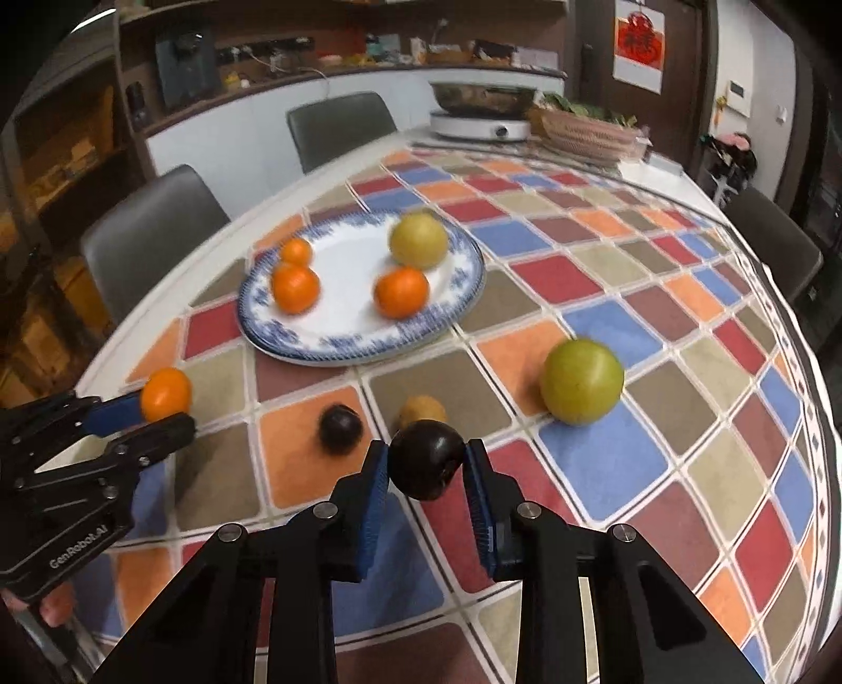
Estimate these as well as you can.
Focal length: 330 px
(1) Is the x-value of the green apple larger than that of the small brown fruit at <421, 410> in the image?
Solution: Yes.
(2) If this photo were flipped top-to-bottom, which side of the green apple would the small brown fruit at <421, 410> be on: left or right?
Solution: Left.
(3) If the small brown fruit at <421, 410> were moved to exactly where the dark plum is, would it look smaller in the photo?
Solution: No.
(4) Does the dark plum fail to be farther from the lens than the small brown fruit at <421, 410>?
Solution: Yes.
